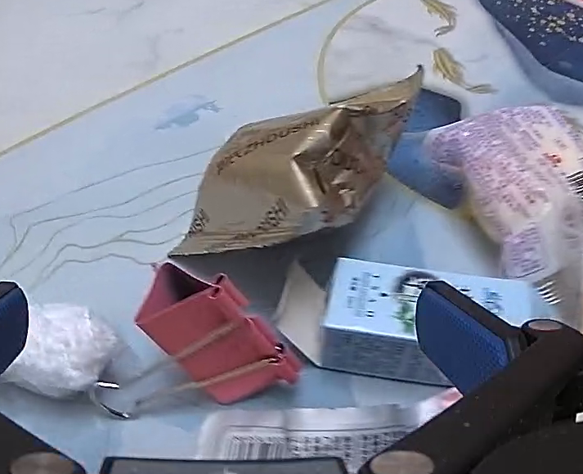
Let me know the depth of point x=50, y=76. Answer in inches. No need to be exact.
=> Point x=50, y=76 sits about 14 in away.
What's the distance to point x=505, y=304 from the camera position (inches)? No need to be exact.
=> Around 8 in.
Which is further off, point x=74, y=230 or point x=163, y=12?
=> That would be point x=163, y=12.
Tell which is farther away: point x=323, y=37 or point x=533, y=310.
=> It's point x=323, y=37.
